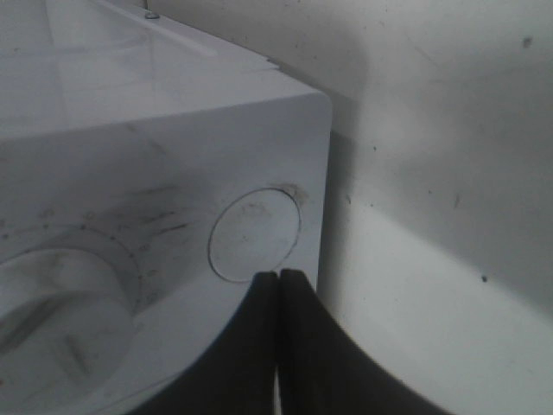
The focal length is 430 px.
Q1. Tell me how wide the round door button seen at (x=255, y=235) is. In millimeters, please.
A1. Close to 36 mm.

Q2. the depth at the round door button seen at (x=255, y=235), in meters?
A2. 0.145 m from the camera.

